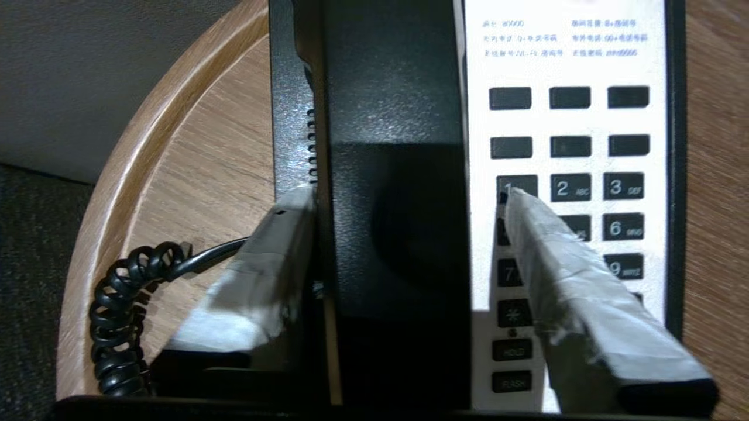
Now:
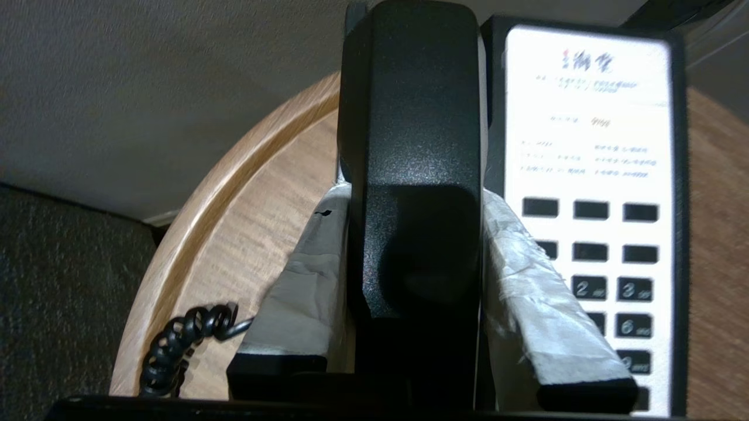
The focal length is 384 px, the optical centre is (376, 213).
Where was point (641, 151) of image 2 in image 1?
[628, 24]
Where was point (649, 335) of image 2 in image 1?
[641, 236]
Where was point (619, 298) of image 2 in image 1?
[605, 197]
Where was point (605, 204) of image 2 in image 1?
[586, 90]
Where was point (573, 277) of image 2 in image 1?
[552, 176]
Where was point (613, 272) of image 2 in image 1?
[598, 167]
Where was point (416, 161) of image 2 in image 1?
moved
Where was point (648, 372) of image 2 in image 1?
[640, 276]
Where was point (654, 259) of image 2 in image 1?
[645, 151]
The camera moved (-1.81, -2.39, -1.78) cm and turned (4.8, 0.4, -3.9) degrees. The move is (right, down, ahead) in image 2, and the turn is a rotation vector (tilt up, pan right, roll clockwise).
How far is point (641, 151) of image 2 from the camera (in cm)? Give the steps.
Match in image 1: (628, 24)
Lens distortion: small
Without the rotation = (628, 24) rotated by (-4.8, -0.4, 3.9) degrees = (626, 80)
Parallax in y = 80 − 151 = -71 px
Pixels from centre = 80 − 213 = -133 px
Depth = (focal length × move down − pixels from centre × move ahead) ÷ parallax = (384 × (-2.39) − (-133) × (-1.78)) ÷ (-71) = (-917.76 − 236.74) ÷ (-71) = -1154.5 ÷ (-71) = 16.3 cm
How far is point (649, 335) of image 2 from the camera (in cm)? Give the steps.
Match in image 1: (641, 236)
Lens distortion: small
Without the rotation = (641, 236) rotated by (-4.8, -0.4, 3.9) degrees = (637, 286)
Parallax in y = 286 − 335 = -49 px
Pixels from centre = 286 − 213 = 73 px
Depth = (focal length × move down − pixels from centre × move ahead) ÷ parallax = (384 × (-2.39) − 73 × (-1.78)) ÷ (-49) = (-917.76 − (-129.94)) ÷ (-49) = -787.82 ÷ (-49) = 16.1 cm
